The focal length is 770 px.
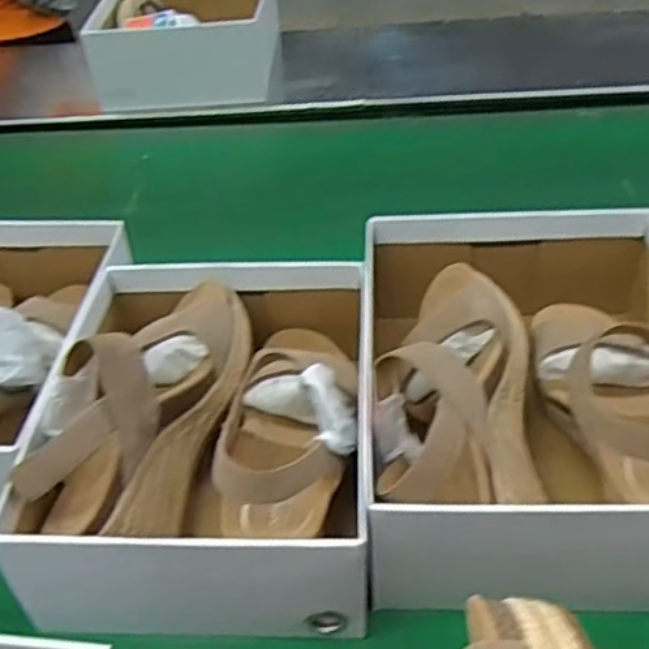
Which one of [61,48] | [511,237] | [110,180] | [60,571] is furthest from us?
[61,48]

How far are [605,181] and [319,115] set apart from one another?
0.40m

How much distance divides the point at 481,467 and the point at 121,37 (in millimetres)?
816

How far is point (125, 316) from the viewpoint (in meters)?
0.65

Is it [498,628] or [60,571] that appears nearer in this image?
[498,628]

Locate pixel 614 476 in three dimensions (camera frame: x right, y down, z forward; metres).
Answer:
(0.176, 0.092, 0.465)

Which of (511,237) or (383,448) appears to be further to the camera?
(511,237)

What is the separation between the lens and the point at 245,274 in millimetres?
624

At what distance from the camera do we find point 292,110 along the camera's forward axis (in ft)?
3.50

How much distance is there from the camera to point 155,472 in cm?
52.2

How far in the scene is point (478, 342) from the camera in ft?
1.87

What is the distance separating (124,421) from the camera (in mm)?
483

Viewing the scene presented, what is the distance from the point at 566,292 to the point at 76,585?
1.501 ft

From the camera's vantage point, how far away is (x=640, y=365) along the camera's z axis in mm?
562

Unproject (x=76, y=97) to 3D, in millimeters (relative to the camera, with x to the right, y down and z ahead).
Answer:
(-478, -438, 1485)

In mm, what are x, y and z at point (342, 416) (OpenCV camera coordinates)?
(11, 58, 483)

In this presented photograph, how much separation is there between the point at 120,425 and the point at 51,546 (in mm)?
83

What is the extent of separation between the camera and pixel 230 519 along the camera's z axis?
0.45m

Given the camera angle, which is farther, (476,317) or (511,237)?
(511,237)

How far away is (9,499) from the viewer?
0.45 m

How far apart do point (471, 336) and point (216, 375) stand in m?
0.19

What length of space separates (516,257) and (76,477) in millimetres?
399

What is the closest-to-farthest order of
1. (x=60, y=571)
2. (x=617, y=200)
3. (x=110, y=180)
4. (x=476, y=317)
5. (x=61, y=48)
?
1. (x=60, y=571)
2. (x=476, y=317)
3. (x=617, y=200)
4. (x=110, y=180)
5. (x=61, y=48)
